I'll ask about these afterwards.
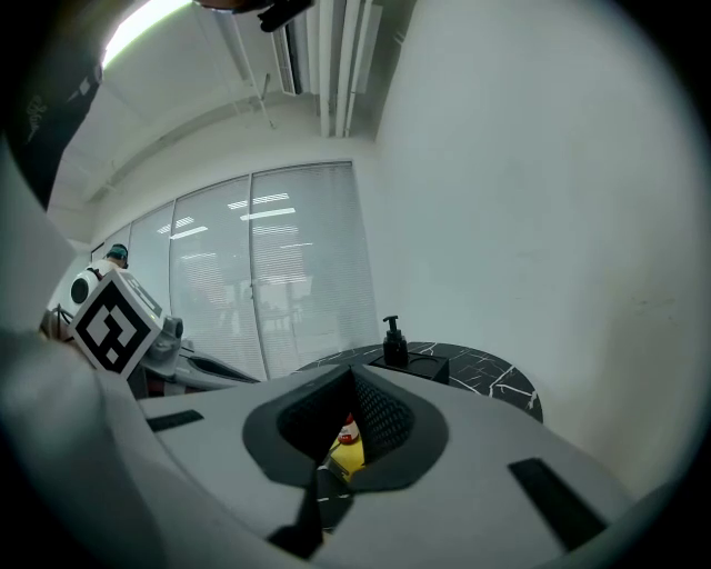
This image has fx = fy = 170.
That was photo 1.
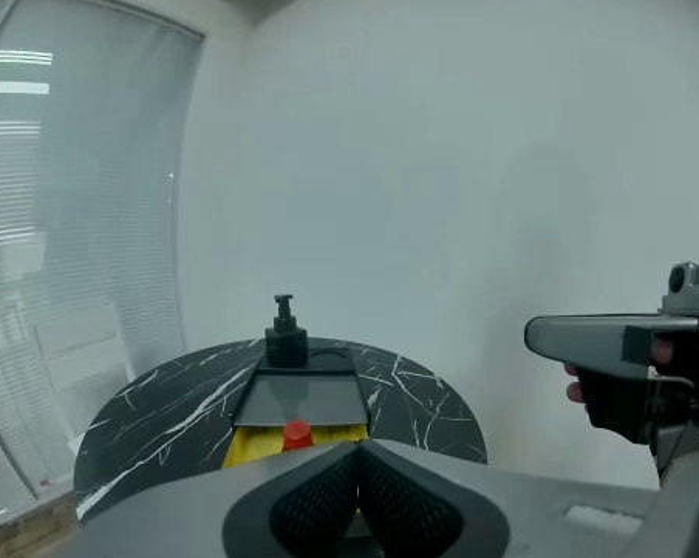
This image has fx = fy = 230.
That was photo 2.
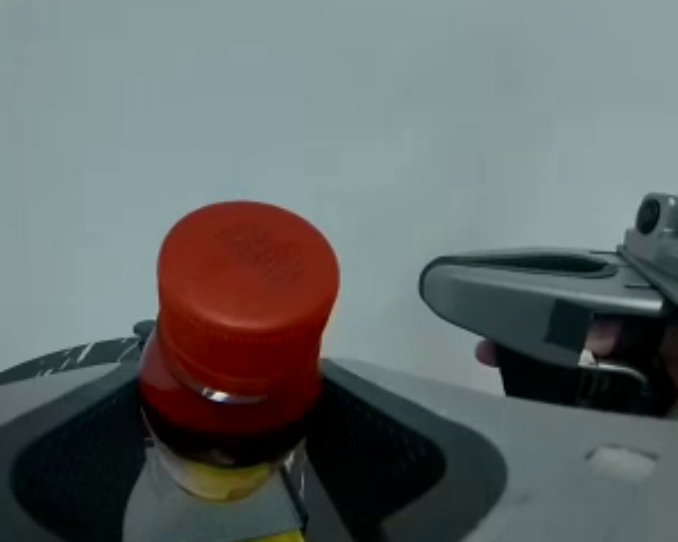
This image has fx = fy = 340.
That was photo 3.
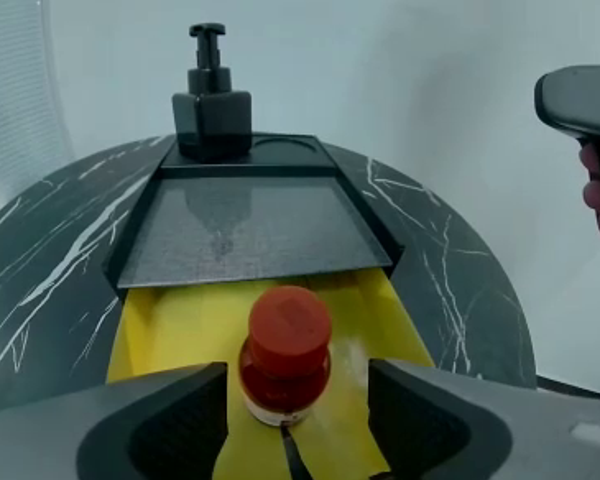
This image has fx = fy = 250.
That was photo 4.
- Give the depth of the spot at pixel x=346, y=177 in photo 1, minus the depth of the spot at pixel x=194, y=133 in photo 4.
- 4.4 feet
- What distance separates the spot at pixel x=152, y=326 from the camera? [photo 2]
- Roughly 3.3 feet
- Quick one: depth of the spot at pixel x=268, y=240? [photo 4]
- Roughly 0.6 feet
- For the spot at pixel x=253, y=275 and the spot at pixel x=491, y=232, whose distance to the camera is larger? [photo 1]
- The spot at pixel x=253, y=275
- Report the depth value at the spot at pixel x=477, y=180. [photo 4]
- Roughly 1.7 feet
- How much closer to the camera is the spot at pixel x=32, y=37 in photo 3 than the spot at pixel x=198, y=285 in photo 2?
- 1.8 feet
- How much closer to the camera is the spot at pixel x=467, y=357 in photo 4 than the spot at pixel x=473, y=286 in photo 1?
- 1.4 feet
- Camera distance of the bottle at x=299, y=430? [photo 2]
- Roughly 0.7 feet
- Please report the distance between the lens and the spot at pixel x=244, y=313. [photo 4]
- Roughly 0.7 feet
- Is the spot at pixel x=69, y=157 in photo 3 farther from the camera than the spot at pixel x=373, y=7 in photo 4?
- Yes
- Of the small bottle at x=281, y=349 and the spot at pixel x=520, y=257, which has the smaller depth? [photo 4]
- The small bottle at x=281, y=349
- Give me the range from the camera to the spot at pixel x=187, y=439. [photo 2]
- Roughly 0.9 feet
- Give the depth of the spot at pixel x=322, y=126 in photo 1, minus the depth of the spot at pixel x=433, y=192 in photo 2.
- 2.3 feet
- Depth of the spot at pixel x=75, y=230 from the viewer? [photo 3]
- Roughly 2.6 feet
